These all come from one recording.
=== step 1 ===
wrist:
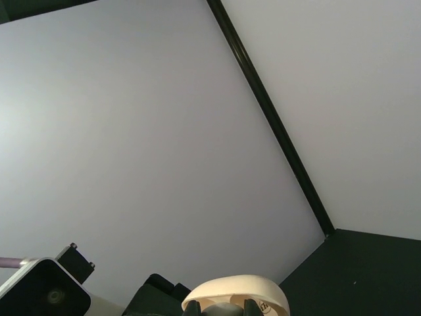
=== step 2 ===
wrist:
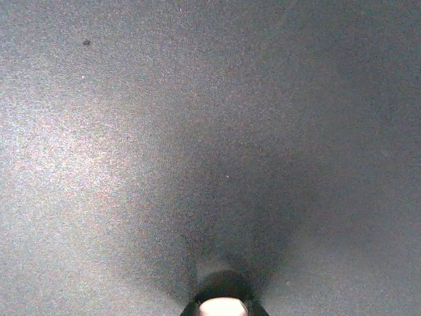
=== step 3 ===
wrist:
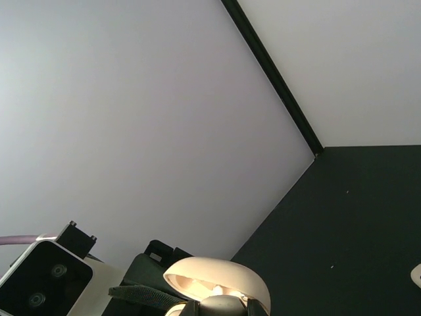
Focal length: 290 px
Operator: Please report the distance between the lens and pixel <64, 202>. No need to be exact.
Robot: It's about 0.65 metres away.
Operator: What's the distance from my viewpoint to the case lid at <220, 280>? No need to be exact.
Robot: About 0.12 metres from the camera.
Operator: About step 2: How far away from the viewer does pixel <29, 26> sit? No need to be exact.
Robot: 0.09 metres.
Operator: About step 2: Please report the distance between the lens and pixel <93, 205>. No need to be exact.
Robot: Looks like 0.10 metres.
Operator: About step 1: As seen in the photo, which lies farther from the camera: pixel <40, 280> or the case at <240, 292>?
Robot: Pixel <40, 280> is further.
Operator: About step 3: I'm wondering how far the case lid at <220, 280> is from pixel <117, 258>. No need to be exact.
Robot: I get 0.66 metres.
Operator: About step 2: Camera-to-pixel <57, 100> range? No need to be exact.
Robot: Looks like 0.09 metres.
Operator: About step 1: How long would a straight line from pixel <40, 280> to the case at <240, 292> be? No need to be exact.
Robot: Looks like 0.11 metres.
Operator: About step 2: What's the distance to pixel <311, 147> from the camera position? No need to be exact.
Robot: Roughly 0.10 metres from the viewpoint.
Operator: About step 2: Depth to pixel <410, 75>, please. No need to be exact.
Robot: Maybe 0.09 metres.
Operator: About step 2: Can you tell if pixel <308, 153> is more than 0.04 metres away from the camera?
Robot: yes
